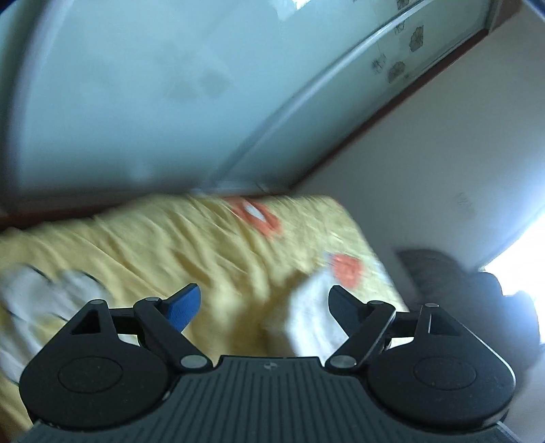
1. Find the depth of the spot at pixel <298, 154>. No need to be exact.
roughly 132 cm
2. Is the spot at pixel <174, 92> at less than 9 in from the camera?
no
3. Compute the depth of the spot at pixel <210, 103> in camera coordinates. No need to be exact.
roughly 58 cm
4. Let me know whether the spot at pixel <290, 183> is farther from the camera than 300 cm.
no
